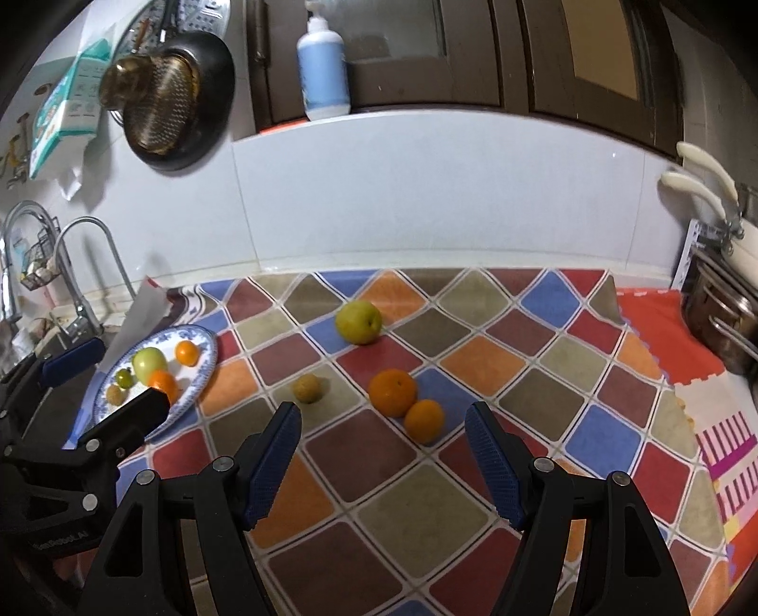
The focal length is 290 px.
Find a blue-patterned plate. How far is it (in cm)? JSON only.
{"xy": [193, 379], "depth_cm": 28.3}
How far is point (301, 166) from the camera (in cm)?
31.9
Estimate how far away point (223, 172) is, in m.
0.322
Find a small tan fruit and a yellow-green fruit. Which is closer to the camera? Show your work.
Small tan fruit: at (306, 388), depth ≈ 25.2 cm
Yellow-green fruit: at (359, 319), depth ≈ 30.1 cm
Compare the depths: 25.2 < 30.1
Closer to the camera: small tan fruit
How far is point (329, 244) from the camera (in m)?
0.384
